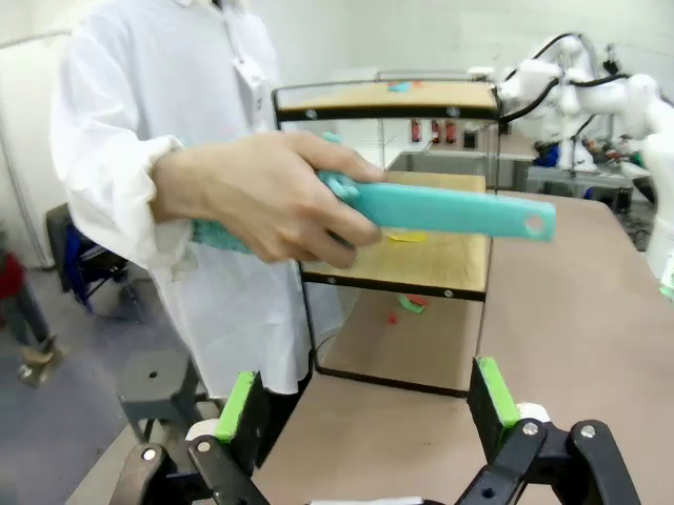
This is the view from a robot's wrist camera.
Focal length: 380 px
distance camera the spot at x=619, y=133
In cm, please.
234.0 cm.
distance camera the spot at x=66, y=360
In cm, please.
169.1 cm.
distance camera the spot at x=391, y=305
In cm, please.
62.5 cm.
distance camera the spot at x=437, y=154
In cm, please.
202.5 cm.
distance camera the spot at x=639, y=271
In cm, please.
62.5 cm.
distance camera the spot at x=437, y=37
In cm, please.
299.5 cm.
